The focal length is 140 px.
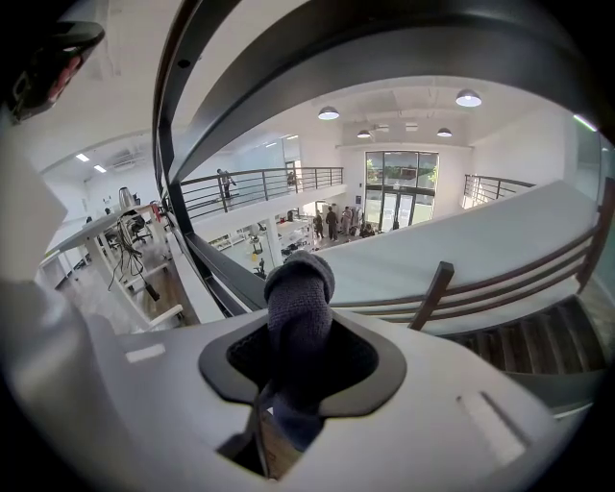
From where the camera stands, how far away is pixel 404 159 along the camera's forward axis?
5053 mm

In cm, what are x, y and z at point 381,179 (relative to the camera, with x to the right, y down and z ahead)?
(353.8, -289.2, 604.7)

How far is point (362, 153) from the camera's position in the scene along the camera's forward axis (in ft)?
19.192

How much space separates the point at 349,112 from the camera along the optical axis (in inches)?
169.66

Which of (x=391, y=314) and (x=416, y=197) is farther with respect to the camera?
(x=416, y=197)

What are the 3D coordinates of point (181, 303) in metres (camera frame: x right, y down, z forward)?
(-0.915, 0.460, 0.822)

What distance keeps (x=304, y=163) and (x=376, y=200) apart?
4017 millimetres

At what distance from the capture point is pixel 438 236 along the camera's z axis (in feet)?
3.482

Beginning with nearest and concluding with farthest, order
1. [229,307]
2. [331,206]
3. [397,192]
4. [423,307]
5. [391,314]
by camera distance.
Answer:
1. [229,307]
2. [423,307]
3. [391,314]
4. [397,192]
5. [331,206]

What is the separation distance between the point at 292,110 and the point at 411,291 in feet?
17.555

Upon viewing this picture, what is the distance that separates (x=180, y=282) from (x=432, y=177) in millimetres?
7995

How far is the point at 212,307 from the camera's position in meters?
0.775

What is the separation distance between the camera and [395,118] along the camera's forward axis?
407.4 cm

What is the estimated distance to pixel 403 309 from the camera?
149.0 centimetres

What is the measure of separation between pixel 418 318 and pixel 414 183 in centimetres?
623.2

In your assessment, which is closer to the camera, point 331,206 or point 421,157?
point 421,157

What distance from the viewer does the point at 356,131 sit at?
208.95 inches

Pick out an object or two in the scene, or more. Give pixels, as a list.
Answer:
- dark grey knitted cloth [297, 311]
